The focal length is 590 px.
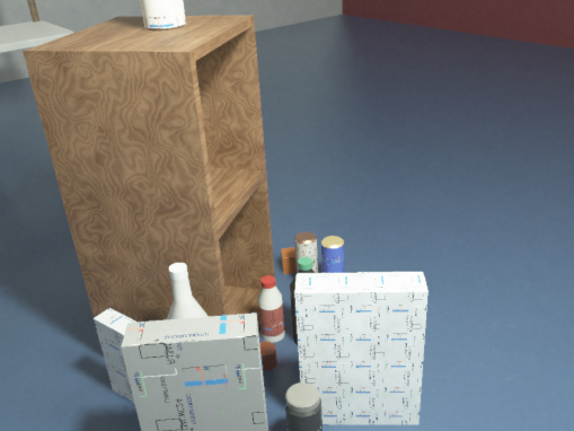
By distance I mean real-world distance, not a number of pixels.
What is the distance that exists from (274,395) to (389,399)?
0.233 m

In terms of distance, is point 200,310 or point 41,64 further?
point 200,310

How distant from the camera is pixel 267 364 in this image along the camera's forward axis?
1194mm

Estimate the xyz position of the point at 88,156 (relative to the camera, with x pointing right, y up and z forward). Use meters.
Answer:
(-0.343, 0.102, 1.024)

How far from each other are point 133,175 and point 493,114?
1888 mm

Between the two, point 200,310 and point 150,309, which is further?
point 150,309

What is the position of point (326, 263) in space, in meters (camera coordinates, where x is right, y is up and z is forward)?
(0.093, -0.113, 1.390)

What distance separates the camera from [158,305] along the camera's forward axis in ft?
3.761

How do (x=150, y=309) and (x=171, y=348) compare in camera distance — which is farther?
(x=150, y=309)

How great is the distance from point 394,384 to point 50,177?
1612 millimetres

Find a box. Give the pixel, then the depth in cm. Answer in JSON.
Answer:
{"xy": [363, 344], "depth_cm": 97.8}

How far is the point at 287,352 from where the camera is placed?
124.9 centimetres

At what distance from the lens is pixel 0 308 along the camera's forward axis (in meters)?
1.452

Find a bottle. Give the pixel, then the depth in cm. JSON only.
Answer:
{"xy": [271, 310], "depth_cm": 124.2}

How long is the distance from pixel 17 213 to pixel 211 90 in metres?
1.030

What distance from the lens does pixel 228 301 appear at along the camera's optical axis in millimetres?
1392

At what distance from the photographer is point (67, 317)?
4.605 ft

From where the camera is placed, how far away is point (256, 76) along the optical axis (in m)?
1.181

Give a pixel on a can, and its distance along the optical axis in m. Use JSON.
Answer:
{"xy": [333, 254], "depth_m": 1.372}

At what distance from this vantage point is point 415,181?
1.958 metres
